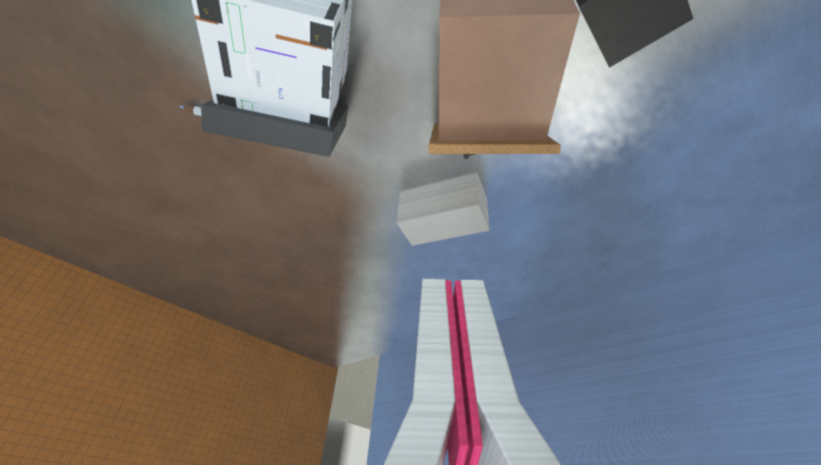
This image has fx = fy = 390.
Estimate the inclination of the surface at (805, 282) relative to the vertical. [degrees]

0 degrees

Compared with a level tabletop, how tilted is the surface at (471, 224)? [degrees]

0 degrees

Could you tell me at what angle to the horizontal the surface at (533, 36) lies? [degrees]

0 degrees

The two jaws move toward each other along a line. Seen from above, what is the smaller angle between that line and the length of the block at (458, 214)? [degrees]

24 degrees

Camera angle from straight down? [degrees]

52 degrees

